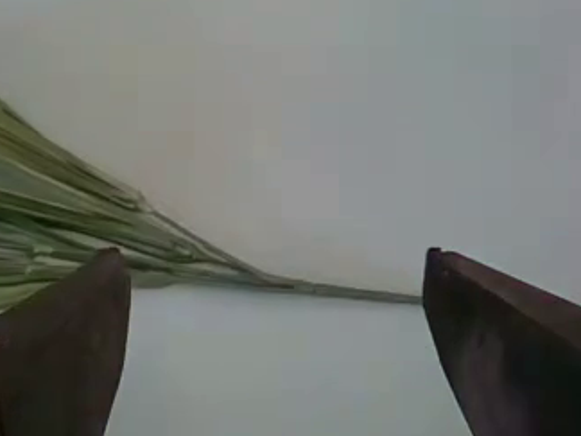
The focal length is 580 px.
(1) How far is the thin stem at pixel x=260, y=282 beyond where the jaws currently end, along the gripper axis, in mm? Return JSON.
Solution: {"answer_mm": 117}
(2) In the tool frame, where vertically is the thin stem at pixel x=260, y=282 compared with the gripper's line of pointing, in mm? Return JSON. Count up as positive.
Solution: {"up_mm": -72}
